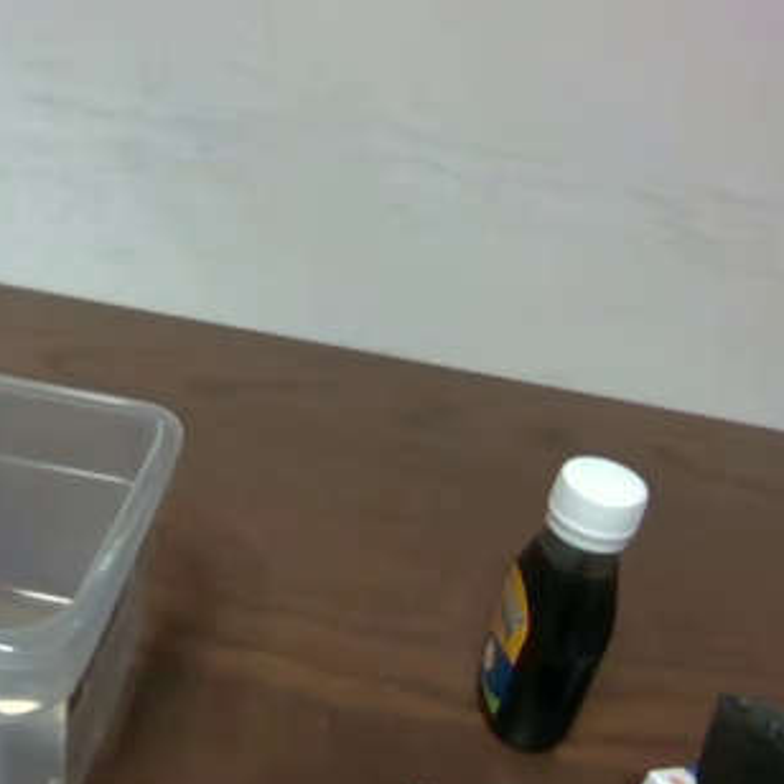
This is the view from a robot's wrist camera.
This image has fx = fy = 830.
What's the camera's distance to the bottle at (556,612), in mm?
287
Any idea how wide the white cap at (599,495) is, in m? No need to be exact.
0.03
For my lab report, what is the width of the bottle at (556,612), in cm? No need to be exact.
4
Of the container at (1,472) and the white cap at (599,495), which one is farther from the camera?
container
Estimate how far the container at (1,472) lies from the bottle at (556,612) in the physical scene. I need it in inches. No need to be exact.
8
